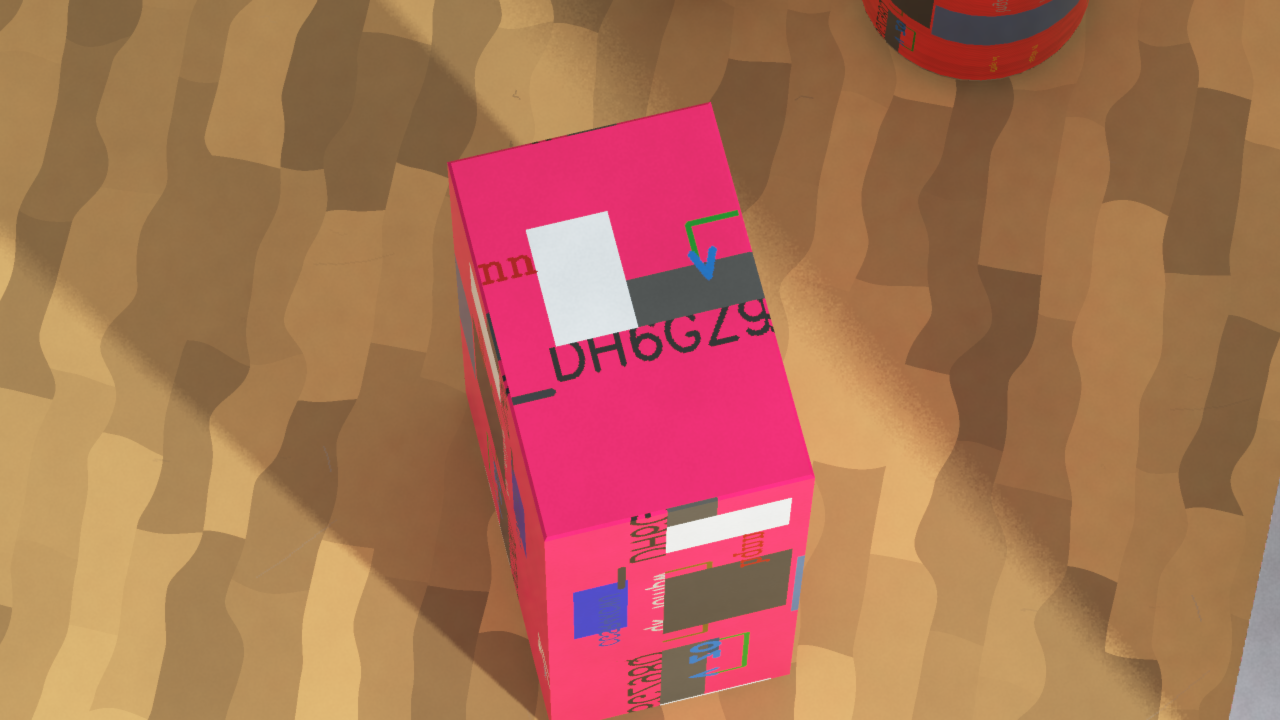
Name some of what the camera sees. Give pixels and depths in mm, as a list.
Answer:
- box [631,413]: 1132 mm

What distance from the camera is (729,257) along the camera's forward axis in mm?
1146

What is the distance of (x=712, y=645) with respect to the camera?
123.9cm

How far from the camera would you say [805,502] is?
114.4 centimetres

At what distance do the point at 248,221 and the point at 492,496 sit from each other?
0.106 meters

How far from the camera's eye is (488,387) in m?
1.200

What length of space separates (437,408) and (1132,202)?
0.660ft

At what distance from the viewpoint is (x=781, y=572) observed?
1193mm

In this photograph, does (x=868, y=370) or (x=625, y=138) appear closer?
(x=625, y=138)

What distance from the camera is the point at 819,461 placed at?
1.305 metres

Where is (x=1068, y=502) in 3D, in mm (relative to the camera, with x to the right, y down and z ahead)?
(116, 39, 1301)

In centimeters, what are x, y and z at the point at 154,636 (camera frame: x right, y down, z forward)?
(-13.0, 7.4, 128.6)

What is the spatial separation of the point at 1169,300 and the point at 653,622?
7.90 inches

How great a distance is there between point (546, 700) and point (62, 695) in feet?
0.426

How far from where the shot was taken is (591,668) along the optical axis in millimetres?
1231

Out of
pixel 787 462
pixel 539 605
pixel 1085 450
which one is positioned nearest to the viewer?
pixel 787 462

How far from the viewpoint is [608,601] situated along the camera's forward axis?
117.9 centimetres

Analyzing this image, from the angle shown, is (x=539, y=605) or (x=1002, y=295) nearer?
(x=539, y=605)
